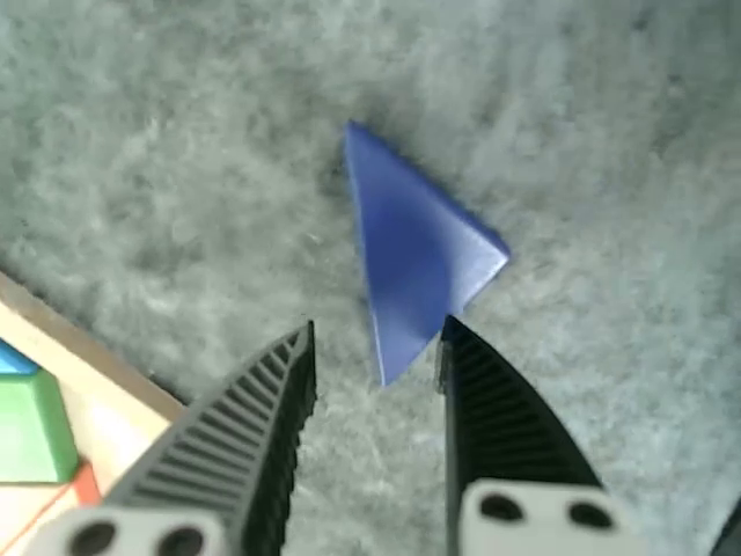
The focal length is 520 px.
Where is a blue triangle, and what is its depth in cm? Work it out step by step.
Location: (411, 261)
Opposite edges: (362, 254), (494, 232)
Apparent size = sqrt((494 - 362)^2 + (254 - 232)^2) = 134 px
Actual size: about 3.0 cm
Distance = focal length * actual size / apparent size = 520 * 3.0 / 134 = 11.6 cm
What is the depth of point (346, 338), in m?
0.14
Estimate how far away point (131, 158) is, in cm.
12.2
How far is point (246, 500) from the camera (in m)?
0.08
